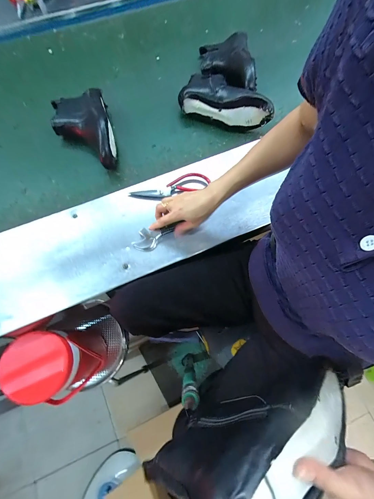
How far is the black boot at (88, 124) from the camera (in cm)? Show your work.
Opposite edges: (100, 90), (101, 163)
Actual size ≈ 19.8 cm
Size in the image = √((101 − 100)² + (163 − 90)²) = 73 px
Focal length ≈ 210 px
Depth = focal length × actual size ÷ size in the image = 210 × 19.8 ÷ 73 = 57.0 cm
